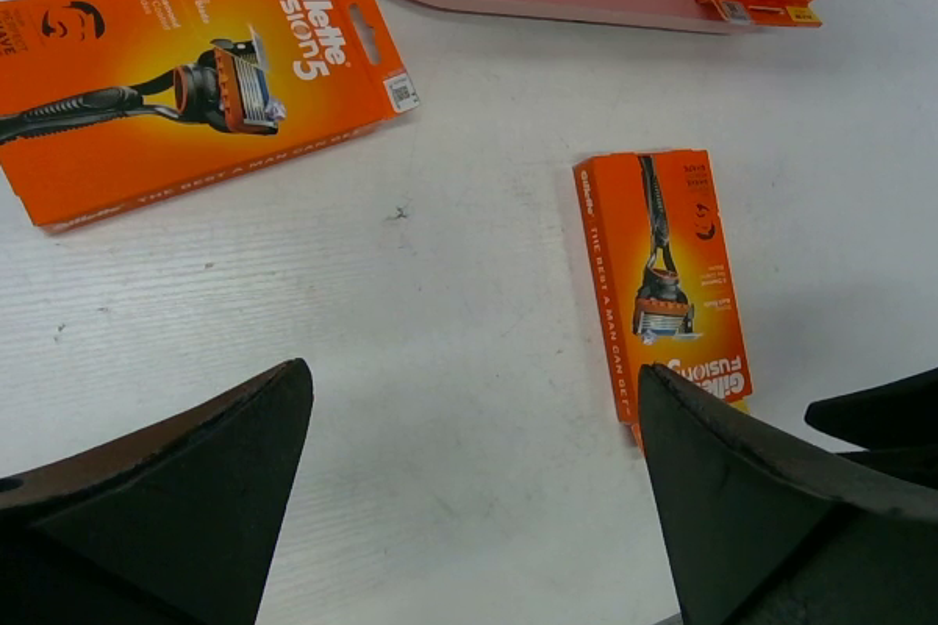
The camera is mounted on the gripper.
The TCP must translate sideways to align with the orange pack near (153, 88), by 6.5 in left.
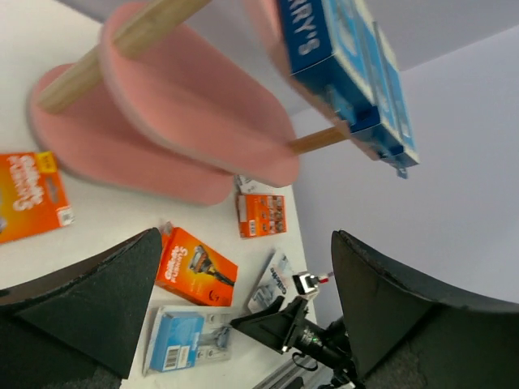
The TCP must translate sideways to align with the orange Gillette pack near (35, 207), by 10.3 in left.
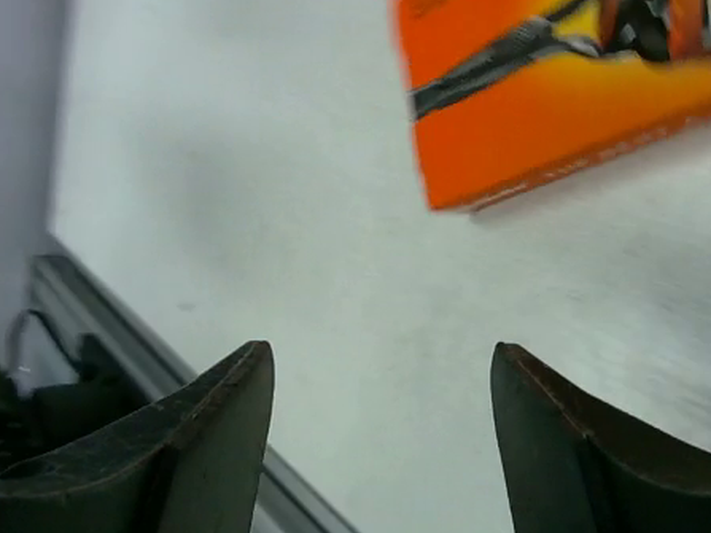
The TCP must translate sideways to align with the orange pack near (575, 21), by 2.5 in right.
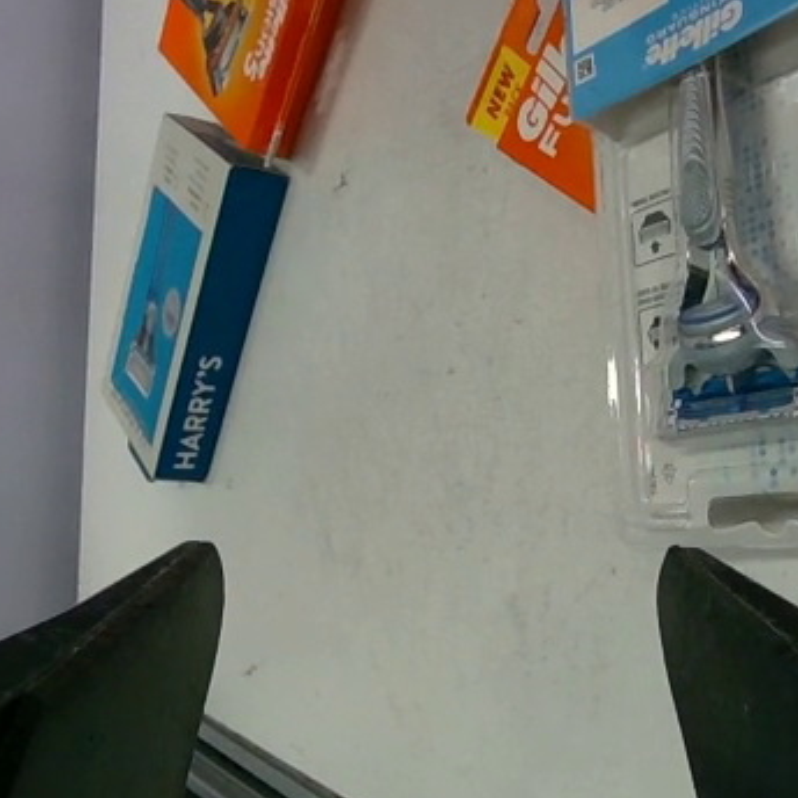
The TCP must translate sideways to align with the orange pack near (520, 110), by 1.1 in right.
